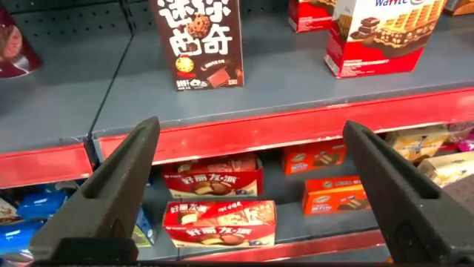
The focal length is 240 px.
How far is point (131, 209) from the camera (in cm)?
8.7
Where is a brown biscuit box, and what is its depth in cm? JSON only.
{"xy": [198, 23], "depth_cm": 26.4}
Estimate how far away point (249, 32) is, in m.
0.432
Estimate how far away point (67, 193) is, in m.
0.560
